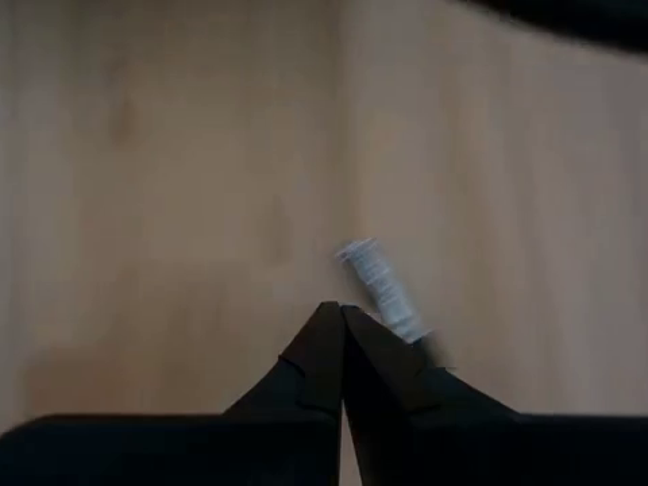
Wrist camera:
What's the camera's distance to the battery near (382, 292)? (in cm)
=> The battery near (382, 292) sits about 11.9 centimeters away.
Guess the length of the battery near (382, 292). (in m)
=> That's around 0.032 meters.
